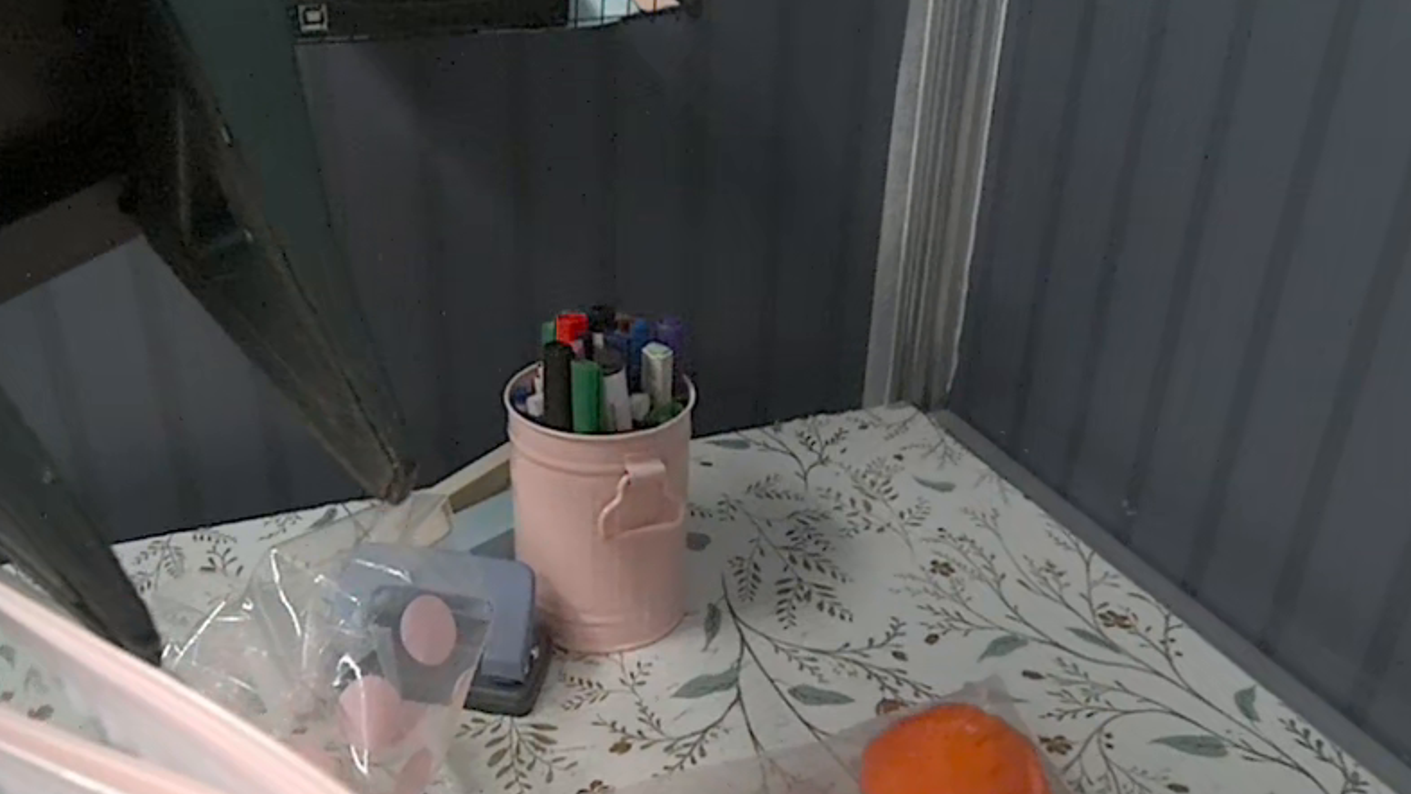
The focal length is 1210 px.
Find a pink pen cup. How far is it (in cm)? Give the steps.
Pixel: (598, 489)
Endpoints: (514, 510), (686, 518)
Apparent size = √((686 - 514)² + (518 - 510)²) = 172 px
True size ≈ 8.5 cm
Depth = focal length × true size / apparent size = 1210 × 8.5 / 172 = 59.8 cm
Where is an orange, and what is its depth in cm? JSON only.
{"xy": [957, 789], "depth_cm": 44.9}
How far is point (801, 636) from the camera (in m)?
0.63
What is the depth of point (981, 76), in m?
0.78
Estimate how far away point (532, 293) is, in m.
0.77
